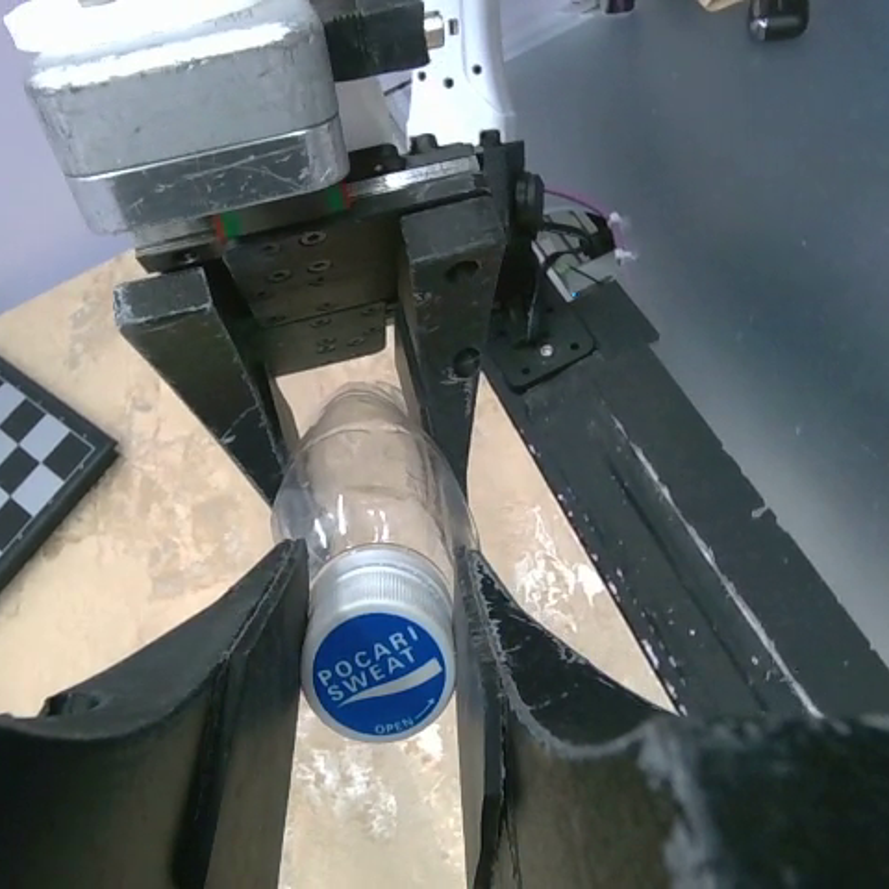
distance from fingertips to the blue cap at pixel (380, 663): 23 mm
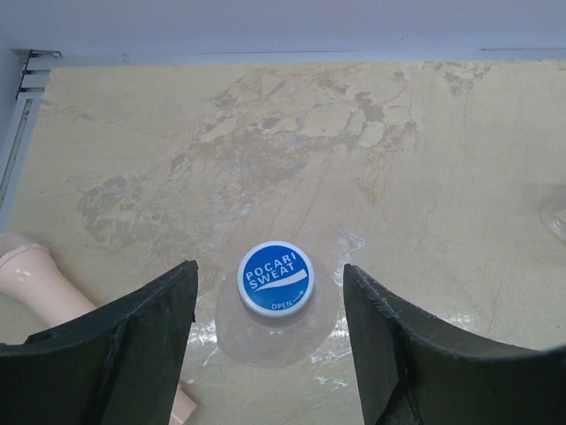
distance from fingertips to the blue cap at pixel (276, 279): 23 mm
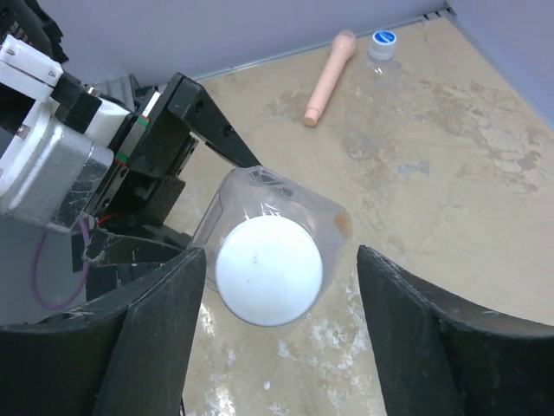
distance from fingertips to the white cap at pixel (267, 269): 32 mm
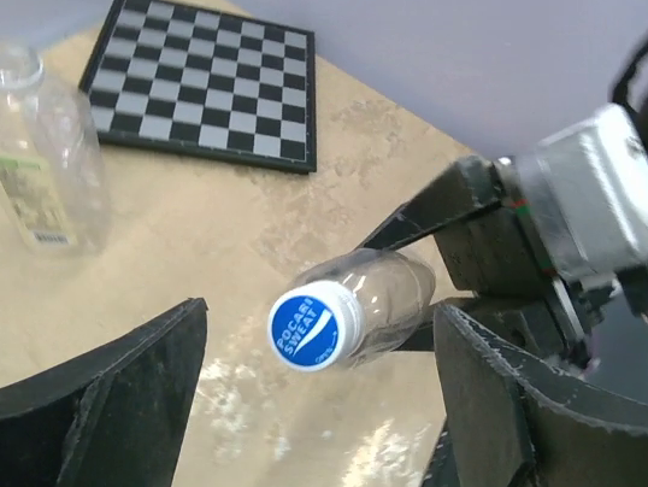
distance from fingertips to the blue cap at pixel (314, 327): 15 mm
